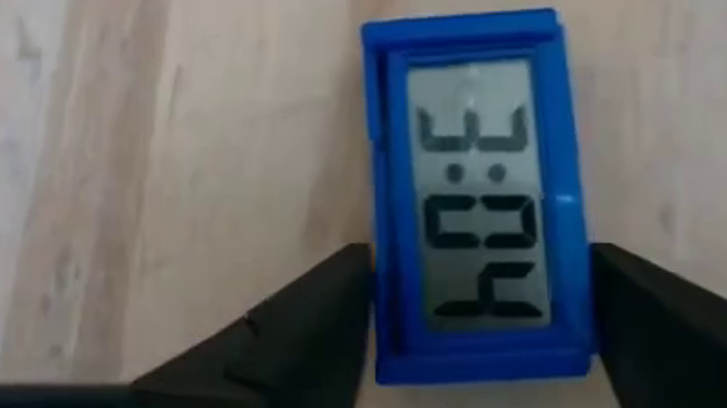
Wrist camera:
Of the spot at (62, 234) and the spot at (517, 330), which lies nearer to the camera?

spot at (517, 330)

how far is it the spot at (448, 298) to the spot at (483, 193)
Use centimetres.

1.7

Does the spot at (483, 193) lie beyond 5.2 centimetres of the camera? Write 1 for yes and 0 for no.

1

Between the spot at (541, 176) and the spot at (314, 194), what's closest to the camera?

spot at (541, 176)

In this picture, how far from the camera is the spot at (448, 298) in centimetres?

9.0

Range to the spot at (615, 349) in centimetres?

9.1

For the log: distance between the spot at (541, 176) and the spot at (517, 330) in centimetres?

2.4

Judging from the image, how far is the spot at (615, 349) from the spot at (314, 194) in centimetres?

5.8

